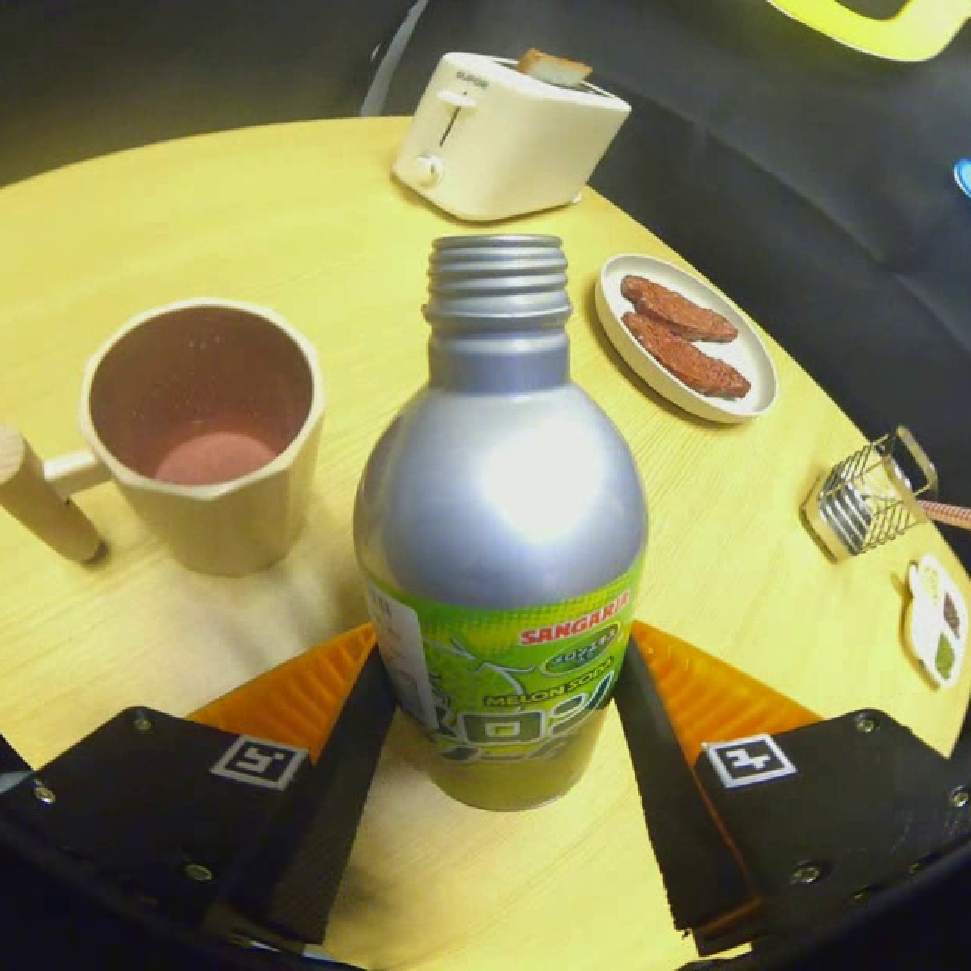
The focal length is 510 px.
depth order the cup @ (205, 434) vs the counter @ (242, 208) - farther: the counter
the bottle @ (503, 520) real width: 5.4 cm
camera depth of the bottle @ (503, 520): 8.2 cm
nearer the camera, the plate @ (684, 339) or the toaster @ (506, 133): the toaster
